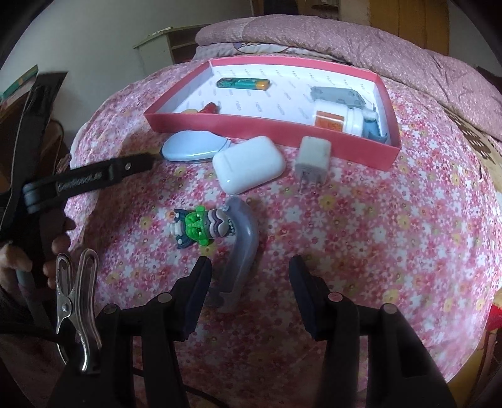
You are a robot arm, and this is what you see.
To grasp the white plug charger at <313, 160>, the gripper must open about 1 in.
